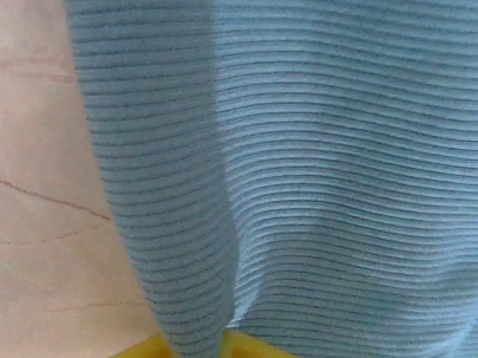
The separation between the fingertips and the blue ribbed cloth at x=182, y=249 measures 28 mm.
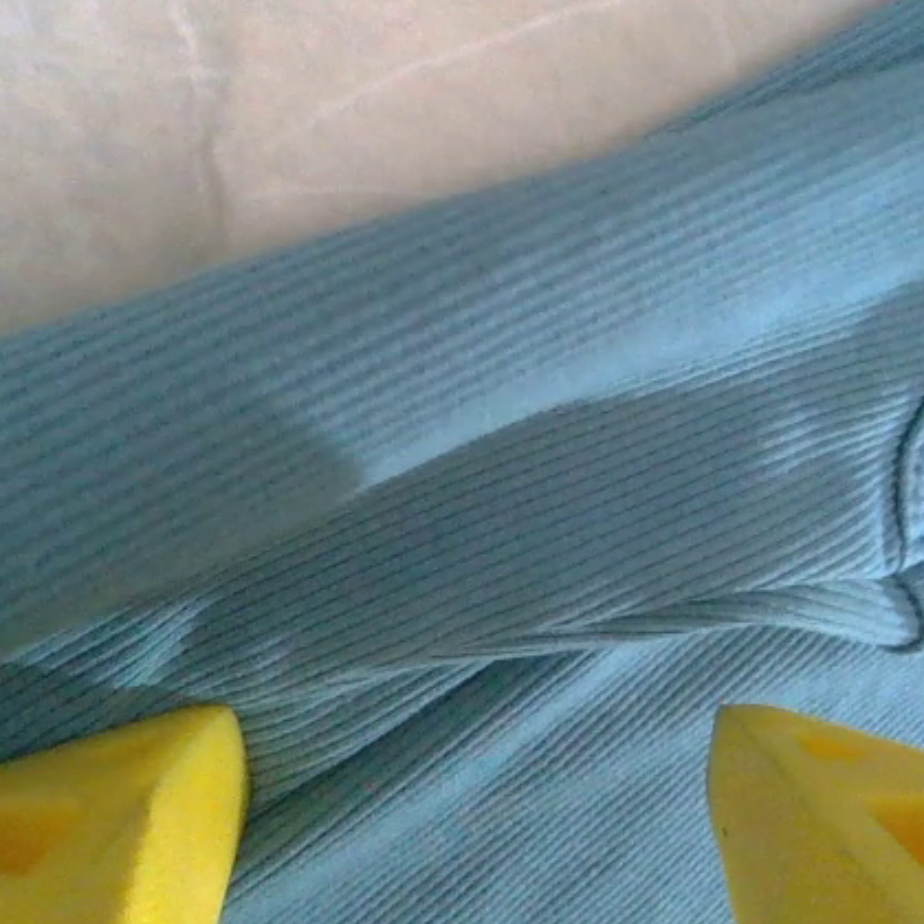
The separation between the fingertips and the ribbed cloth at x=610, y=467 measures 35 mm.
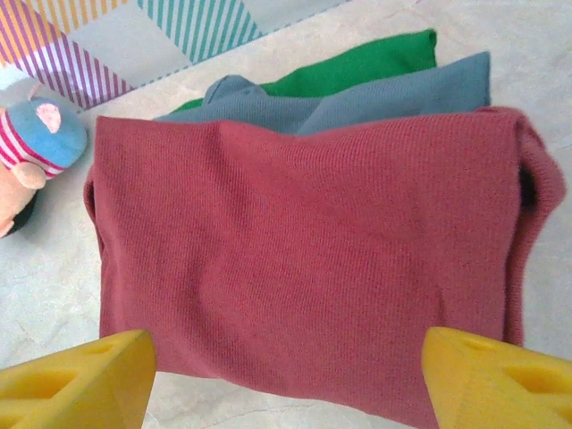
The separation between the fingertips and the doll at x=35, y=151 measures 379 mm.
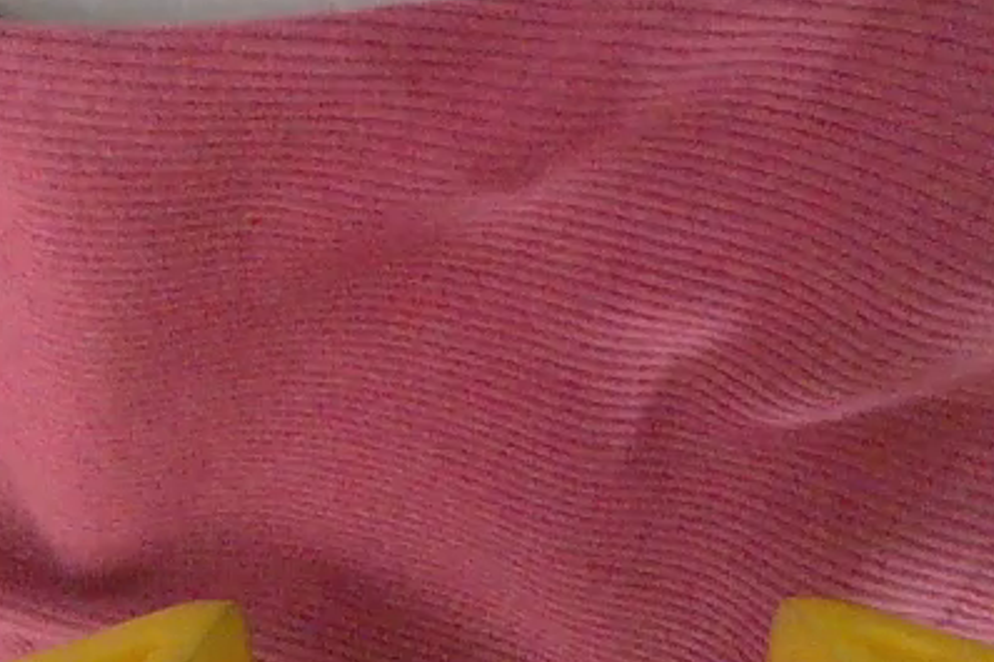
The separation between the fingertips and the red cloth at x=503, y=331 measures 33 mm.
